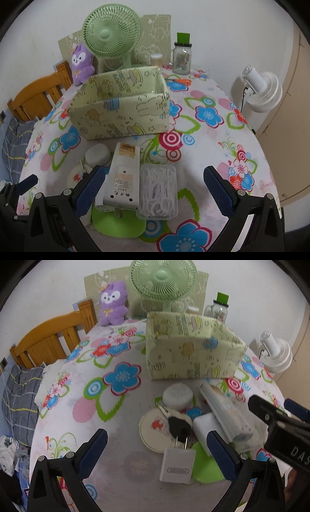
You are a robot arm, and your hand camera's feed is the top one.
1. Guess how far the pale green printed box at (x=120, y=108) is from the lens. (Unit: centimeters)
Its depth is about 19.0 centimeters.
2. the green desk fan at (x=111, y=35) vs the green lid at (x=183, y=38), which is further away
the green lid
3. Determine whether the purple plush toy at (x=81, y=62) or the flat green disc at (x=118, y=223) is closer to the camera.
I'd say the flat green disc.
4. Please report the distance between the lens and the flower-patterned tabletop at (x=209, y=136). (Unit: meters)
The depth is 0.245 meters.
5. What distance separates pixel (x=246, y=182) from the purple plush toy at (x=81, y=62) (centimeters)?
That's roughly 70.1 centimeters.
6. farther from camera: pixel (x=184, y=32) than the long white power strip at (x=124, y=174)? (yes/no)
yes
